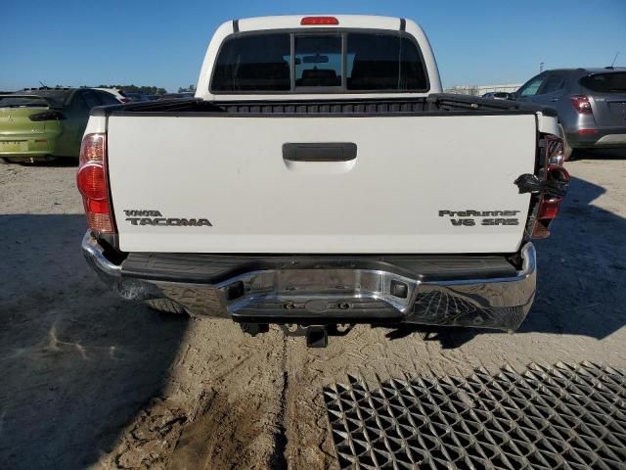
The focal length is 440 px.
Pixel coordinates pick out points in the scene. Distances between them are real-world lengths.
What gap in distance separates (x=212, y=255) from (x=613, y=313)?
123 inches

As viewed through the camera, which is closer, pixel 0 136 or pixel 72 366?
pixel 72 366

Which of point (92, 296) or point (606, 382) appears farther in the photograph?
point (92, 296)

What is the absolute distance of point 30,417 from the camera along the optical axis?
2.29m

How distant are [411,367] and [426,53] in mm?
2798

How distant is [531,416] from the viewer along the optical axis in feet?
7.61

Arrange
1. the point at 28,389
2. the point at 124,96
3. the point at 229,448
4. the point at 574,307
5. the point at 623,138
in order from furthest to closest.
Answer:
the point at 124,96, the point at 623,138, the point at 574,307, the point at 28,389, the point at 229,448

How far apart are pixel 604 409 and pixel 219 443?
206 cm

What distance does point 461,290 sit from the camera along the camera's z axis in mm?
2064

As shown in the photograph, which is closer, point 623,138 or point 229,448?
point 229,448

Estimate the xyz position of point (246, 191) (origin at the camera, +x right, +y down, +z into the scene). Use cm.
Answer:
(-31, -21, 206)

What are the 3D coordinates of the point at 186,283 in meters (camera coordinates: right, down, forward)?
(-0.60, 0.23, 2.08)

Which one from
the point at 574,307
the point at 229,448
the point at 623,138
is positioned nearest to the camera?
the point at 229,448

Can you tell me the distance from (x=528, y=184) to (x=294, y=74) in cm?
260

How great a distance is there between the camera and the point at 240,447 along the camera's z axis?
6.91 ft

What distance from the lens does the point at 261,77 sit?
3.98m

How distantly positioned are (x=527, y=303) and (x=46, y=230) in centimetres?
524

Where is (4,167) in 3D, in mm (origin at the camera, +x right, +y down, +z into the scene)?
(-6464, -1403, 9148)

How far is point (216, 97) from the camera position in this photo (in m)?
3.95

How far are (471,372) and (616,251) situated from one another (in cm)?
297

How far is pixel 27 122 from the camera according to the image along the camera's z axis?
845 cm

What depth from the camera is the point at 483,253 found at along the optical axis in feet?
7.18

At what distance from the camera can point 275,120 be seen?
1.98 metres
